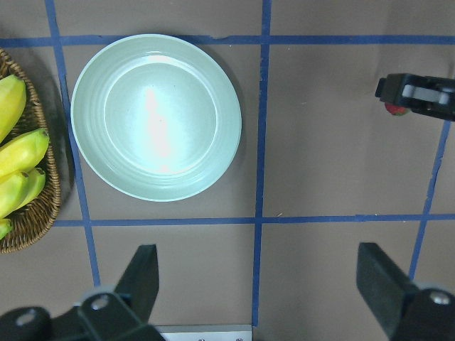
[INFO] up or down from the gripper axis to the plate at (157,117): up
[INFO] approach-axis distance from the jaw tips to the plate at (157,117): 26 cm
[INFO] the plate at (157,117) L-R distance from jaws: 11 cm to the left
